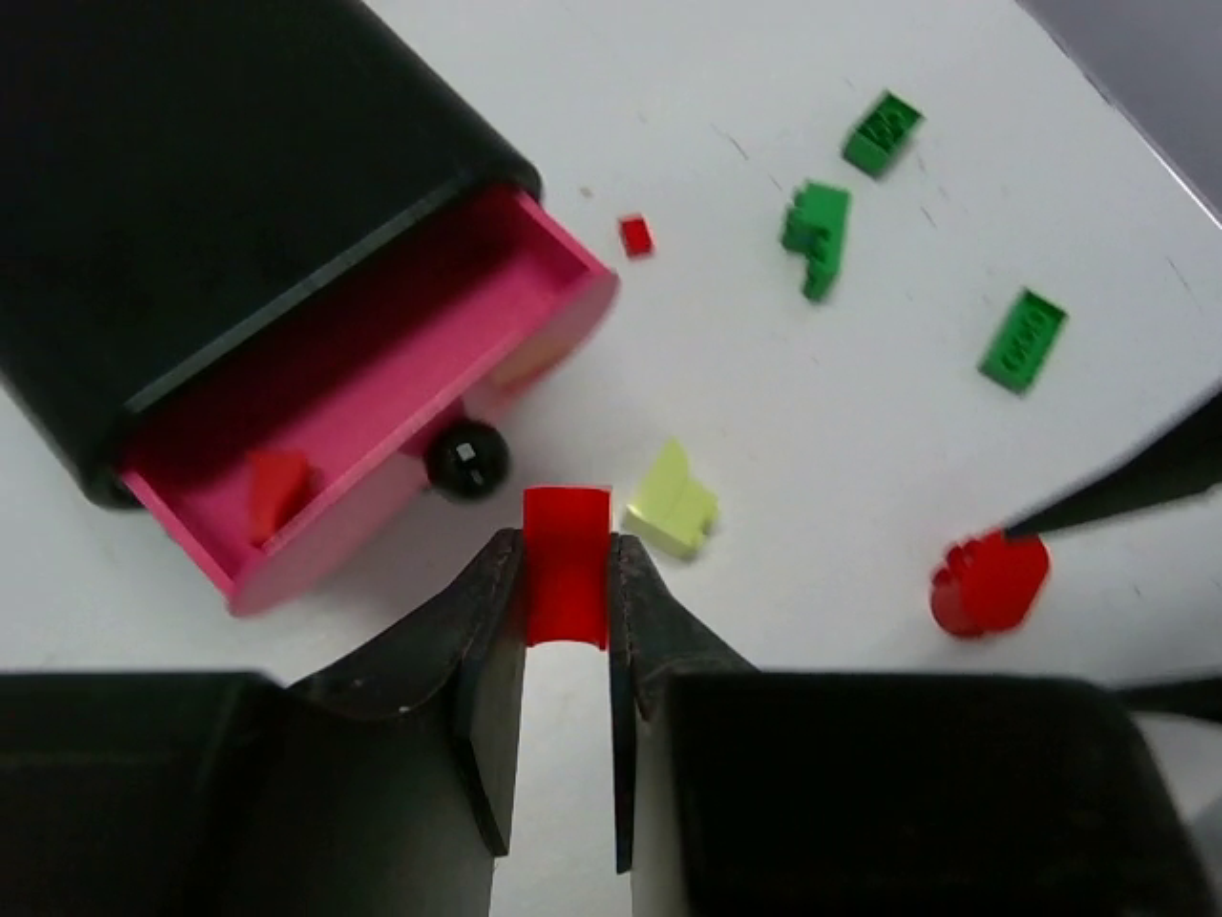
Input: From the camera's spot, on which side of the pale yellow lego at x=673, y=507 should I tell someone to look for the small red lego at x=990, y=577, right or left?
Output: Right.
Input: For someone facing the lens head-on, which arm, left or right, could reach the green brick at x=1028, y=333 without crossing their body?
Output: Left.
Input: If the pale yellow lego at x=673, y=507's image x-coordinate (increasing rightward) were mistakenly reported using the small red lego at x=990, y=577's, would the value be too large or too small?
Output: Too large.
